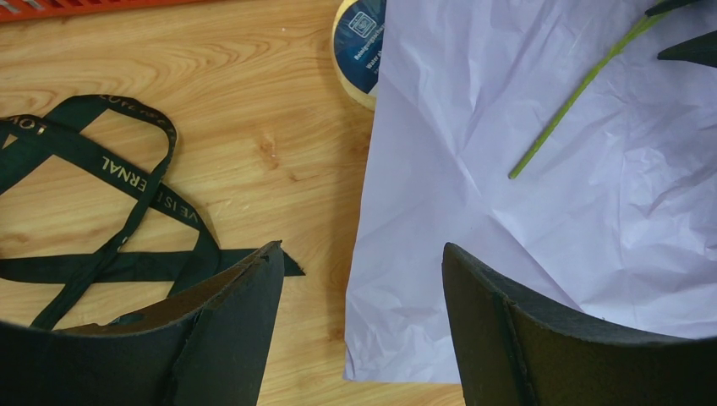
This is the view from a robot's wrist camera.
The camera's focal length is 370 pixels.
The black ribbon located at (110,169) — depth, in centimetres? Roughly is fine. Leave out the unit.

30

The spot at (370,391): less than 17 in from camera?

yep

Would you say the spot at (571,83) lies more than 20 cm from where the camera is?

yep

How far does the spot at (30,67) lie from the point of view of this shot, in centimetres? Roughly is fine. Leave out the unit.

31

